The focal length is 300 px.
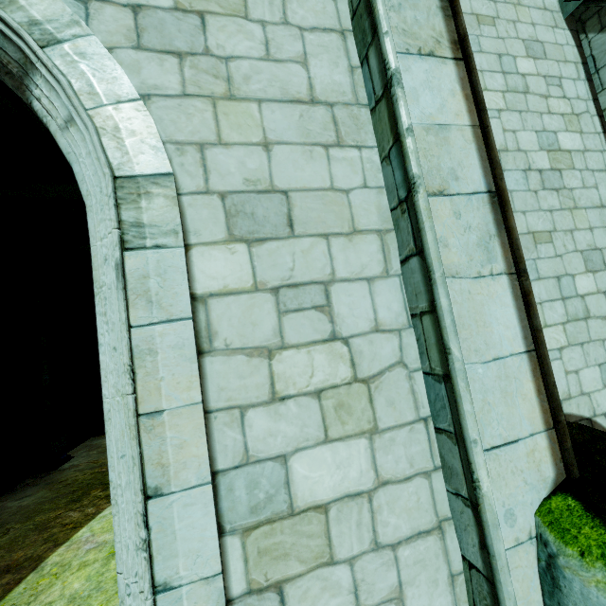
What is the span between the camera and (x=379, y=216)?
86.9 inches

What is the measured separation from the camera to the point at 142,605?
1.49 metres

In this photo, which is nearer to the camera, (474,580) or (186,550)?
(186,550)

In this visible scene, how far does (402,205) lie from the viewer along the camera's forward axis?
2078 mm

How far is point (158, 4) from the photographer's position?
6.70ft

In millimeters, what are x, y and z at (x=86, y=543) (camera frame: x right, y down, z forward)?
(-2798, 3104, 3918)

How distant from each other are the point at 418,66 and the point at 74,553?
6.15 m

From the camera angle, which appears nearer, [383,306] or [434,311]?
[434,311]

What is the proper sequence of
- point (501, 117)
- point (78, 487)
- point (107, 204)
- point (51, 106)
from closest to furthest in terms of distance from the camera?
point (107, 204) → point (51, 106) → point (501, 117) → point (78, 487)

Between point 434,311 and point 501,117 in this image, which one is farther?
point 501,117

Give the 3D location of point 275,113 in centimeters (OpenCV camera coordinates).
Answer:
(-20, -134, 213)

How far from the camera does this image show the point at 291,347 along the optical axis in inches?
74.8

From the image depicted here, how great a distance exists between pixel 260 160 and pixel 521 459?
8.14 feet

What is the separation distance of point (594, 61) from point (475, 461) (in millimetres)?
7180

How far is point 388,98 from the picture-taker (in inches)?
81.9

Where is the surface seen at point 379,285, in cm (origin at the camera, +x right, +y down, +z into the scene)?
(53, -12, 212)

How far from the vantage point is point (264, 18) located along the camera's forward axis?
2230 mm

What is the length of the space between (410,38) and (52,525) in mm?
7262

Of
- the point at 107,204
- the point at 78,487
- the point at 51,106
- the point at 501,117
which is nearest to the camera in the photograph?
the point at 107,204

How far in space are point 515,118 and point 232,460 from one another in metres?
6.04

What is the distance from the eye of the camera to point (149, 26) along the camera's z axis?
2.00 meters

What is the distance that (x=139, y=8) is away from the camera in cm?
200

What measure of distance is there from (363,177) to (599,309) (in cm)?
468
